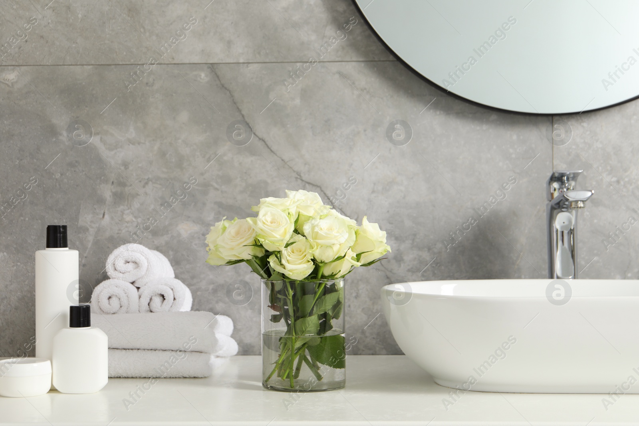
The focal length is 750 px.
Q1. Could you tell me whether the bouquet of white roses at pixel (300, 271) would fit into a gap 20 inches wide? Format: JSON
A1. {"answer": true}

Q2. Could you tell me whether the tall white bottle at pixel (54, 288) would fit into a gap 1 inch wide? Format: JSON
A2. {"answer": false}

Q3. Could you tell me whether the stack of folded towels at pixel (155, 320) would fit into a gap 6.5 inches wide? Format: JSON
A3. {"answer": false}

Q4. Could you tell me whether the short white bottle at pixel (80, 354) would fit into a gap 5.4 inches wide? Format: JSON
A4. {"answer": true}

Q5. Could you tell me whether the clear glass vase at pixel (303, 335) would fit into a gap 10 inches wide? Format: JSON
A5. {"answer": true}

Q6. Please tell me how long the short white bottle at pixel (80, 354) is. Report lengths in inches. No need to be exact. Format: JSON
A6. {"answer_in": 6}

